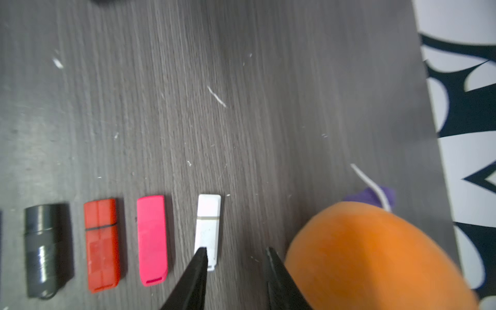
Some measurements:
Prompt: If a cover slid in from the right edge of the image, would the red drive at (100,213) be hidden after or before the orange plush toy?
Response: After

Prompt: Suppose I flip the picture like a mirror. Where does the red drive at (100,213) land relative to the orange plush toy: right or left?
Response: Right

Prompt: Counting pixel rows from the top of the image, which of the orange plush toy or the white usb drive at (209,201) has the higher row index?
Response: The orange plush toy

